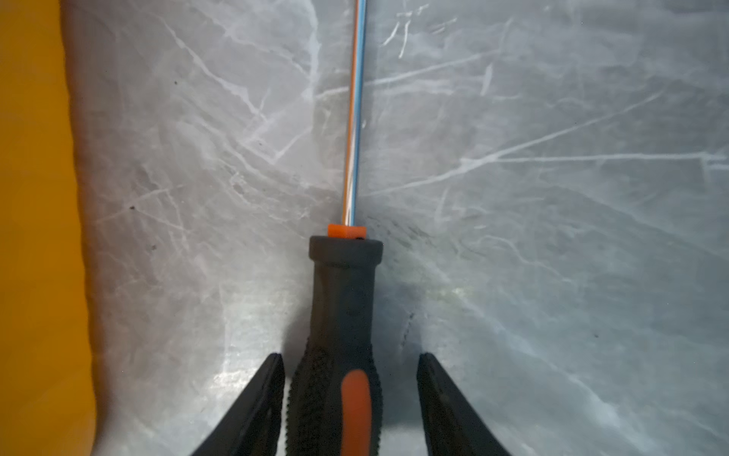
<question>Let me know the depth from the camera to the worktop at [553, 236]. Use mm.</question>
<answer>roughly 99 millimetres</answer>
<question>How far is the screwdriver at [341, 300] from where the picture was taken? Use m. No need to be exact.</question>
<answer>roughly 0.08 metres</answer>
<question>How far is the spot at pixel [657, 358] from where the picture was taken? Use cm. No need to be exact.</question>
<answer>roughly 10 centimetres</answer>
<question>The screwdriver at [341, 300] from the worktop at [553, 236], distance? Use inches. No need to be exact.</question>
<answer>roughly 3 inches</answer>
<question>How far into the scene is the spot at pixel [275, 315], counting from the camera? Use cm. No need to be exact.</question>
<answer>roughly 10 centimetres</answer>
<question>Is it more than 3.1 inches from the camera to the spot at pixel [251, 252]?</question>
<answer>yep</answer>
